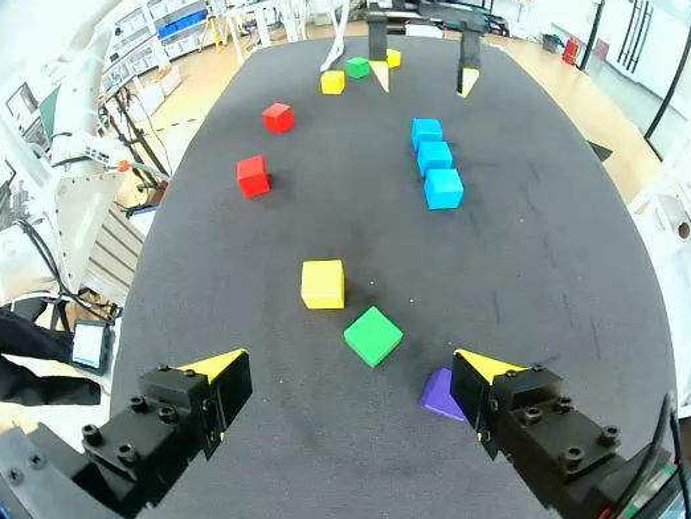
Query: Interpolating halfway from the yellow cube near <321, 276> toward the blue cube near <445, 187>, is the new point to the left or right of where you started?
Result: right
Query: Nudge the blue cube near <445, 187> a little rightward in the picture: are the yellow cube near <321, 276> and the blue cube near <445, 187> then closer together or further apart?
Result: further apart
